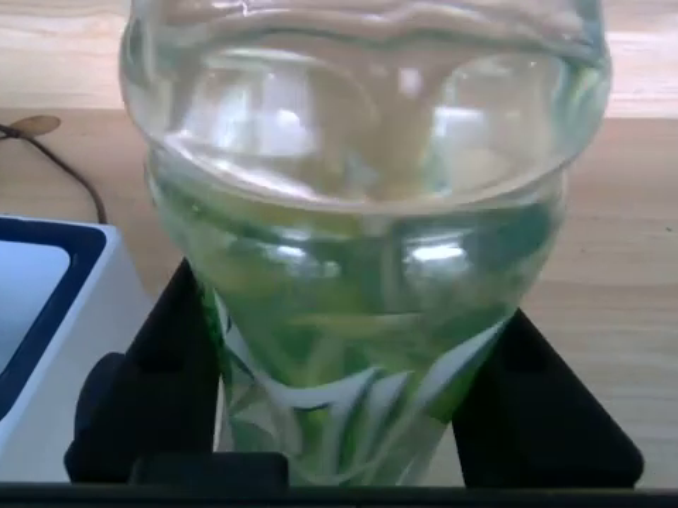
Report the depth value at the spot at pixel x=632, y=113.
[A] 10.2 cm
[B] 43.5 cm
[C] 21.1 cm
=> [B] 43.5 cm
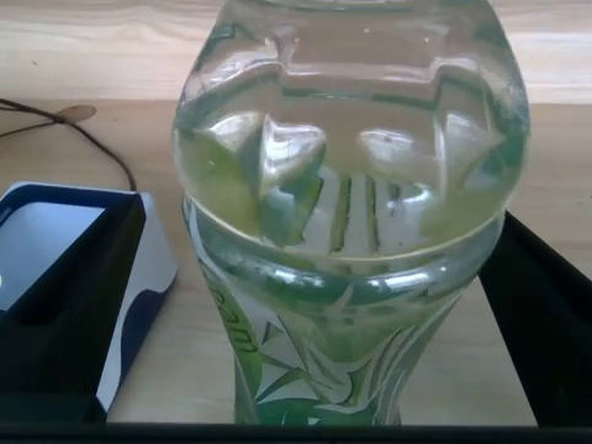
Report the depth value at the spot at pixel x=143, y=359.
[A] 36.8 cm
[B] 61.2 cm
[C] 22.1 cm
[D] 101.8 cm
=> [C] 22.1 cm
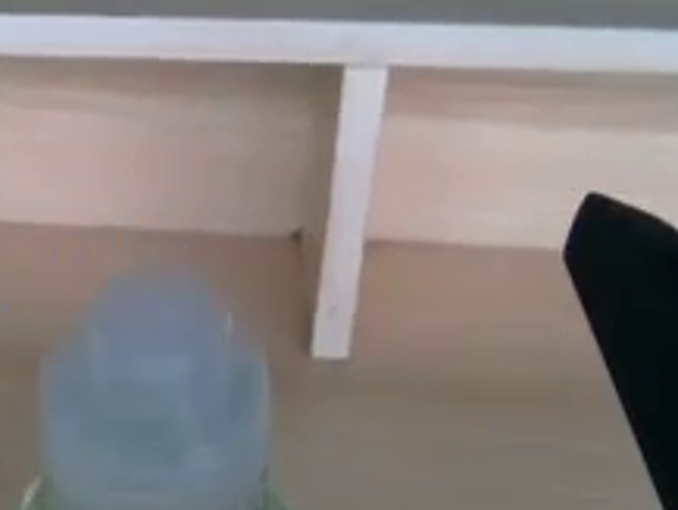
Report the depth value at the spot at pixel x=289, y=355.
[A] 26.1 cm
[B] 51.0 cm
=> [B] 51.0 cm
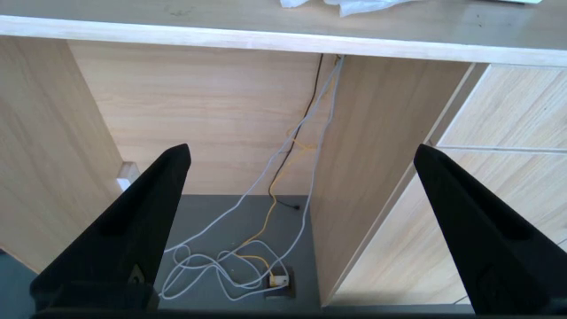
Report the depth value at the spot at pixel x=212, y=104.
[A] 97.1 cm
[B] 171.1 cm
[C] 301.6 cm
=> [A] 97.1 cm
